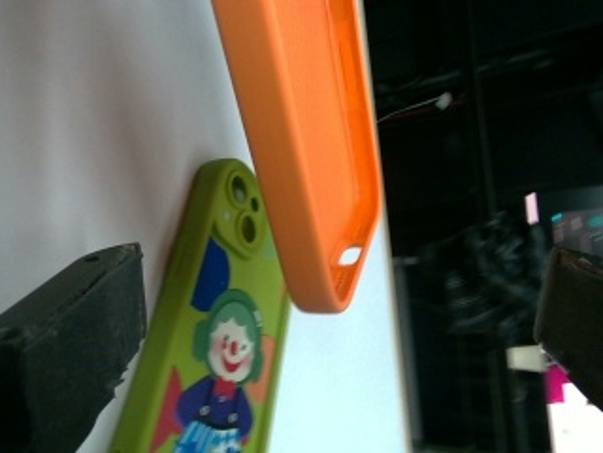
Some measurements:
Give me the direct distance from the green phone case near (215, 376) to the point at (336, 299). I need it in millimetres.
80
Pick the farther one: the point at (545, 89) or the point at (144, 151).
point at (545, 89)
Report the depth difference of the point at (426, 346) with respect to the point at (558, 276). I need it in millimetres.
1597
Estimate the camera's range to the green phone case near (215, 376). I need it in millimetres.
156
